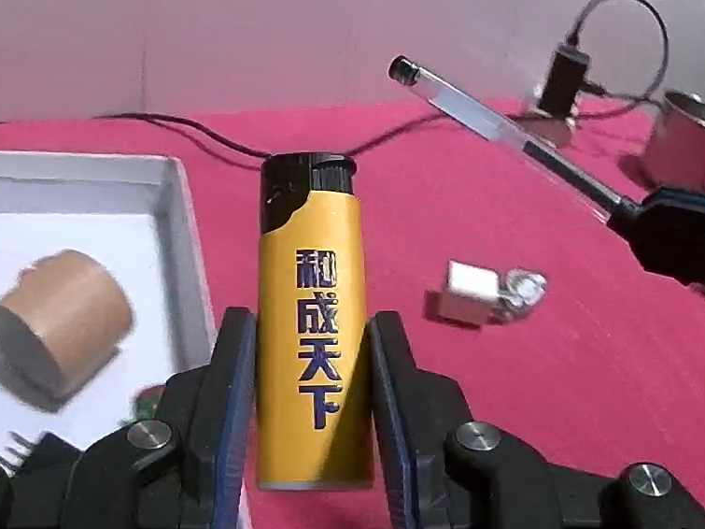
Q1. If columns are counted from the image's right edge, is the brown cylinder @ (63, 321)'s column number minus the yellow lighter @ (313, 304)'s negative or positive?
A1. Positive

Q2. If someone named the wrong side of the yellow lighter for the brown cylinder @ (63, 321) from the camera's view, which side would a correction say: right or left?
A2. Left

